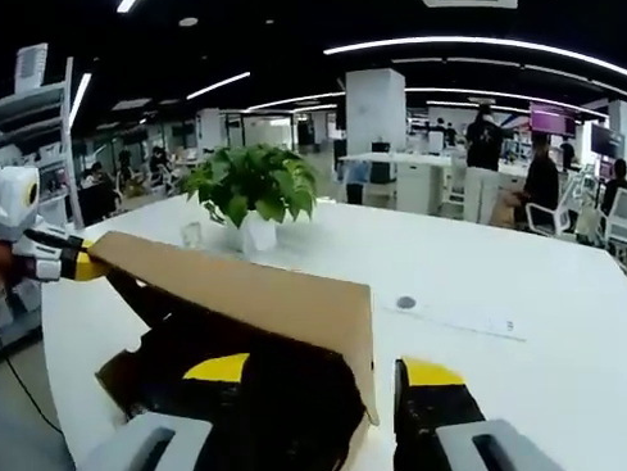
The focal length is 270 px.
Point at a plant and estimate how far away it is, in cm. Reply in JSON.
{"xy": [267, 180], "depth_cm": 64.1}
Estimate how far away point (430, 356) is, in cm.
35.8
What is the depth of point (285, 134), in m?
5.847
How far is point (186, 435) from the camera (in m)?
0.046
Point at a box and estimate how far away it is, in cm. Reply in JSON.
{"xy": [210, 306], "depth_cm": 14.2}
